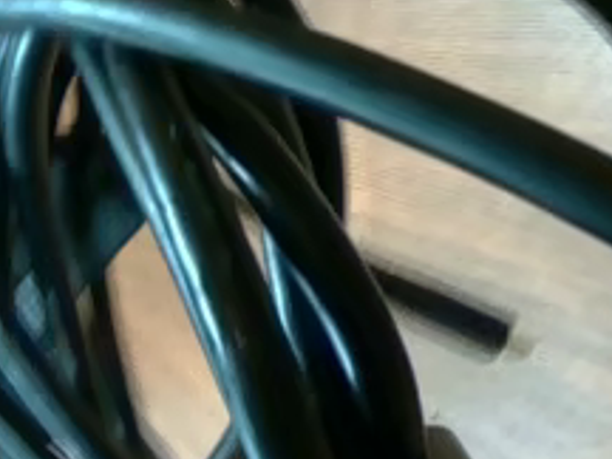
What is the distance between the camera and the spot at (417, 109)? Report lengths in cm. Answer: That's 6.7 cm.
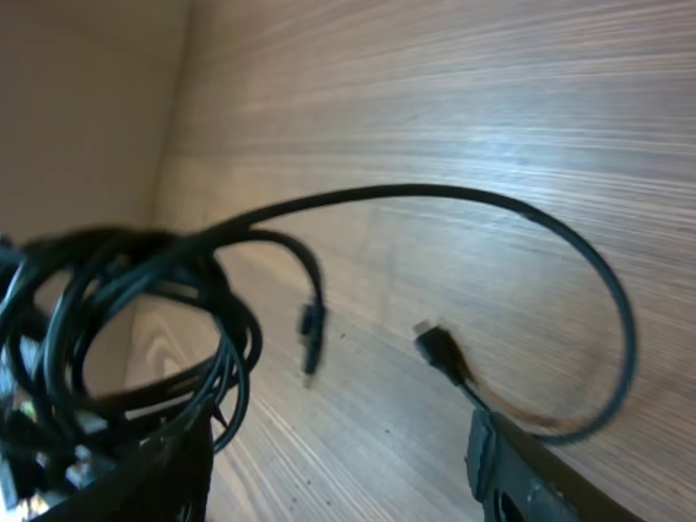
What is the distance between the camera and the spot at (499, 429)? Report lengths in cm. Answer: That's 8.3 cm.
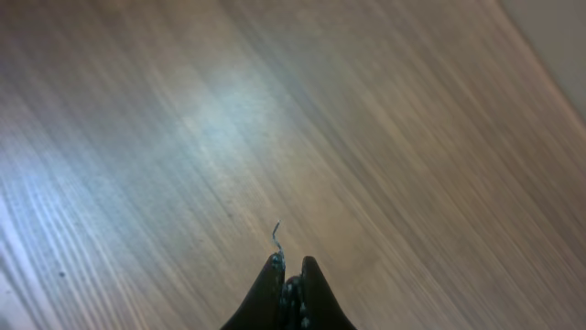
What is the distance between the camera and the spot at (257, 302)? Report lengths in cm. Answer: That's 6.4 cm.
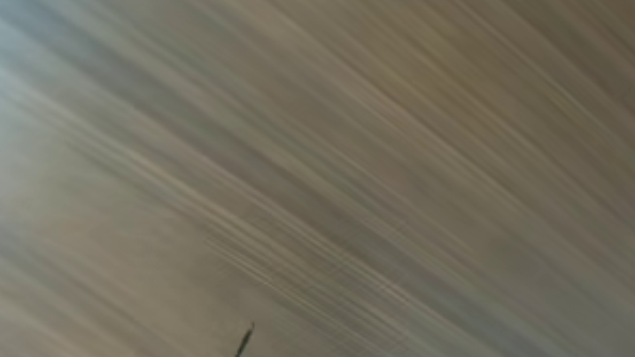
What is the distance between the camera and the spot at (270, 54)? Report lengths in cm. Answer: That's 29.8 cm.
